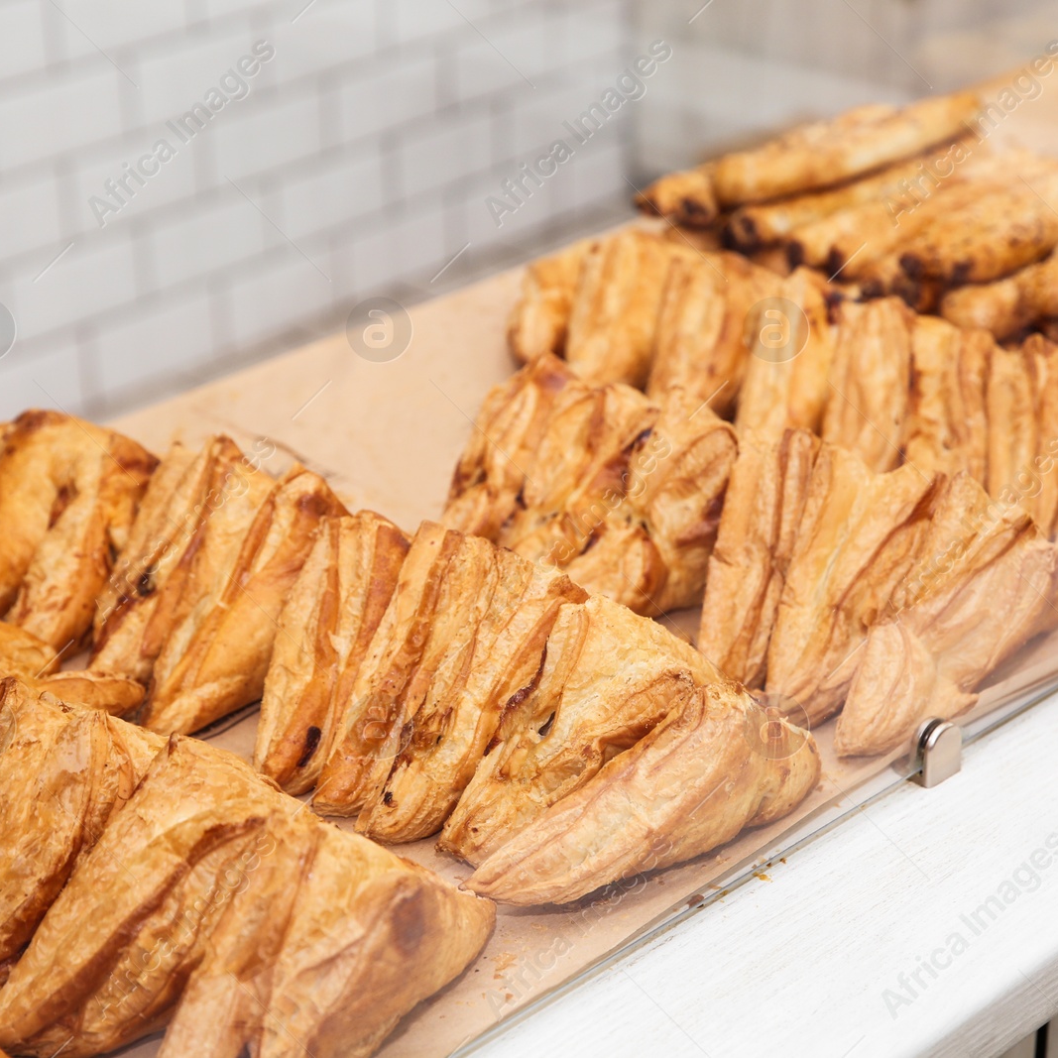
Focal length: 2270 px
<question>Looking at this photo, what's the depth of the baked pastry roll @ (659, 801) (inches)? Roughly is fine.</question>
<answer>30 in, roughly.</answer>
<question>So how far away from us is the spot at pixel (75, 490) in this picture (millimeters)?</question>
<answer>Around 986 mm.</answer>
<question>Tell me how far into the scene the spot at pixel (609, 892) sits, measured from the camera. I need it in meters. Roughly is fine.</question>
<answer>Roughly 0.77 m.</answer>
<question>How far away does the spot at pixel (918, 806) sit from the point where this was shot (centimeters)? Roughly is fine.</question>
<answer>Somewhere near 85 cm.</answer>
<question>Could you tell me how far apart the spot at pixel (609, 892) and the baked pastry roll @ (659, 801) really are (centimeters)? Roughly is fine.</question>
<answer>Somewhere around 4 cm.</answer>
